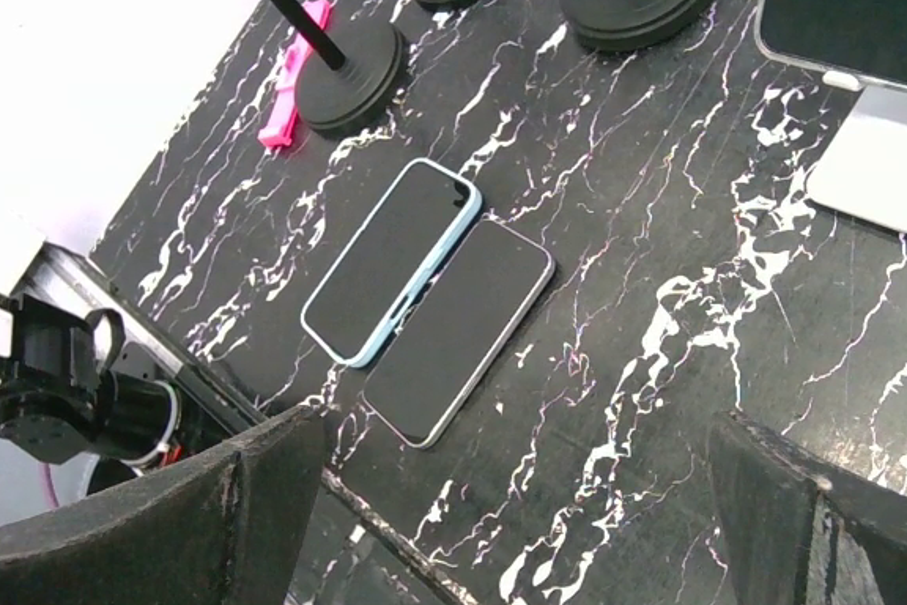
> The white stand at column 906, row 142 lands on which side, left or right, if the image is flipped top-to-bottom?
(A) left
(B) right
B
> Which direction, right or left, would you tug the white stand at column 906, row 142 to get it nearer the middle of the image?
(A) right
(B) left
B
